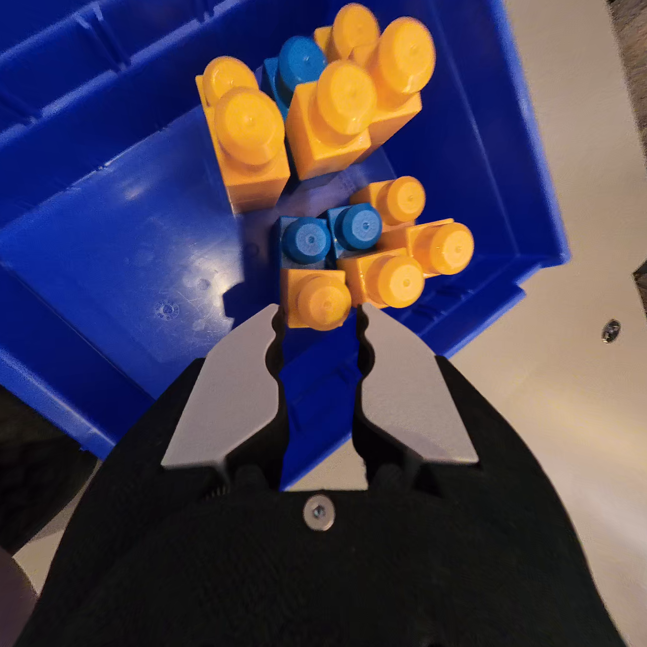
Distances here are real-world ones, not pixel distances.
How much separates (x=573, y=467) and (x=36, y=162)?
0.683 m

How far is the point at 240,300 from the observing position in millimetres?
212

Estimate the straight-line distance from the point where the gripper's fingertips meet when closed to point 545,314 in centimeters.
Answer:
29.6

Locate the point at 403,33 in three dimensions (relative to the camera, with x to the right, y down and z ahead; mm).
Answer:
(33, -119, 112)

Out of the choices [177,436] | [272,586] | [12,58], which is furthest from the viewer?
[12,58]

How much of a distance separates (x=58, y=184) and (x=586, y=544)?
33.50 inches

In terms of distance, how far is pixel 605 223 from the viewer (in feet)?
0.975

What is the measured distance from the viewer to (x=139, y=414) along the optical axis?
19.1 cm

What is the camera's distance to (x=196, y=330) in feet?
0.684

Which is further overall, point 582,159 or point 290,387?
point 582,159

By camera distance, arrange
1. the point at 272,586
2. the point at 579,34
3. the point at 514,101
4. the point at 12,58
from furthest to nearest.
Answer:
the point at 579,34 → the point at 514,101 → the point at 12,58 → the point at 272,586

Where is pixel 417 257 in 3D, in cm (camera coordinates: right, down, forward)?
(5.3, -3.7, 15.4)

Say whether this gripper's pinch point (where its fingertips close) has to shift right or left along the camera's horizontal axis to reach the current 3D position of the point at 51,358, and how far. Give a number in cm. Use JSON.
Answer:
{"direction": "left", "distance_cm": 15.8}

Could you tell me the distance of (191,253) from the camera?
196 millimetres

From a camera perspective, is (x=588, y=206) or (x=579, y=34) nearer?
(x=579, y=34)

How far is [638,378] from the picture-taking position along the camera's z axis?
0.422 metres

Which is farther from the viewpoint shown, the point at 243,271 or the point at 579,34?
the point at 579,34

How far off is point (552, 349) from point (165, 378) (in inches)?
15.94

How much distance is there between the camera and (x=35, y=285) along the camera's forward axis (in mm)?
175

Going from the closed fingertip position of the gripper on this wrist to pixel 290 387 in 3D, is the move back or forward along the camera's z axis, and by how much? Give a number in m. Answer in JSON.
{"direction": "forward", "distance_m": 0.059}

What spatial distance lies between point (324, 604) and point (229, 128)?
0.444 feet

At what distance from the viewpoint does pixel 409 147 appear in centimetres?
19.3

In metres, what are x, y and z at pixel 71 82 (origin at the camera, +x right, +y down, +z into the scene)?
(-0.110, -0.106, 0.119)

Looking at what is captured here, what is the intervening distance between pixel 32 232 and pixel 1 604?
22.5cm

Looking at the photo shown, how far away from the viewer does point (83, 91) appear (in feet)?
0.407

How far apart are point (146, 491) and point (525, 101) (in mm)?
206

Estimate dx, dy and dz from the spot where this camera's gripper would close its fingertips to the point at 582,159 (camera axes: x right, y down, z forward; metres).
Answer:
(0.259, -0.156, 0.125)
